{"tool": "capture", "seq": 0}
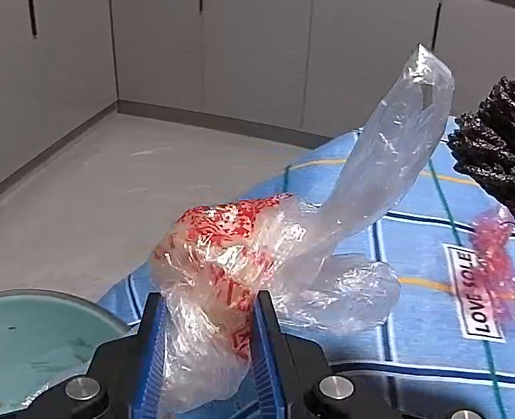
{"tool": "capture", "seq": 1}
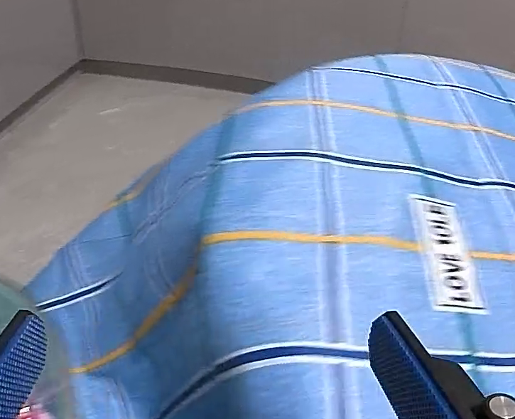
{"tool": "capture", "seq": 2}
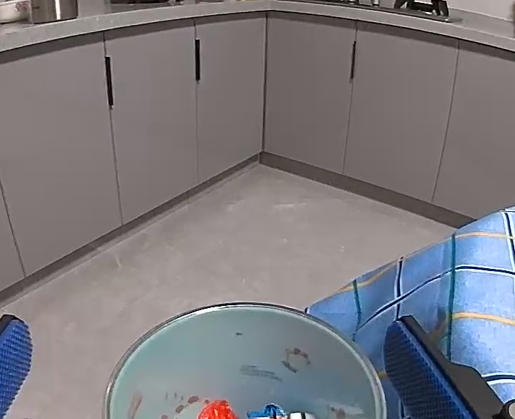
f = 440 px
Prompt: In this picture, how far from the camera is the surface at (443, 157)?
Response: 1.59 metres

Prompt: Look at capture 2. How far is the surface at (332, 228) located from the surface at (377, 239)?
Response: 0.18 metres

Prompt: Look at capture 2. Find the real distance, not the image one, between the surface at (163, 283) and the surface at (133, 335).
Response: 0.23 metres

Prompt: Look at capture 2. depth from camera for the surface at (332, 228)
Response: 1.67 metres

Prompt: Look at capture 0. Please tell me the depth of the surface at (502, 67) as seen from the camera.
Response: 1.27 metres

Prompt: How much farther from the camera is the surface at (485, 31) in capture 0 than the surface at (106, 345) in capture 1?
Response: 0.82 metres

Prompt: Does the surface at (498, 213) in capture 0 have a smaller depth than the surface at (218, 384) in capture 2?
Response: Yes

